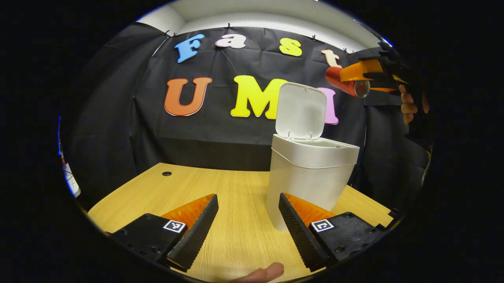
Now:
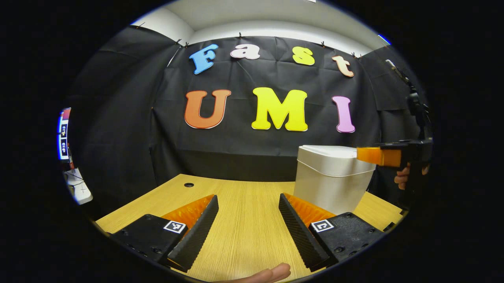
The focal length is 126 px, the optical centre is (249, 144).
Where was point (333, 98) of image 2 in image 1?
[317, 89]
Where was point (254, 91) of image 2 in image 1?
[235, 79]
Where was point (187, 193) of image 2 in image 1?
[165, 182]
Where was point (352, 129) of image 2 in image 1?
[335, 121]
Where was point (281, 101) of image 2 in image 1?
[262, 89]
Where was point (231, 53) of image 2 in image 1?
[217, 42]
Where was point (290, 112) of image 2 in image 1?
[271, 100]
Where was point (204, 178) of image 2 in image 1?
[182, 166]
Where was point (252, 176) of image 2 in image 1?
[230, 165]
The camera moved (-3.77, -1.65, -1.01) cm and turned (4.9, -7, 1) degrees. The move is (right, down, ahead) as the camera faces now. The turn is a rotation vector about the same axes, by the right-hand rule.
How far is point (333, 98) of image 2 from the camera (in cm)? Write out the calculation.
In image 1: (317, 89)
Lens distortion: too large to triangulate
Estimated depth: about 68.0 cm
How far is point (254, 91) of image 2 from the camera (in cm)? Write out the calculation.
In image 1: (235, 79)
Lens distortion: too large to triangulate
Estimated depth: about 70.5 cm
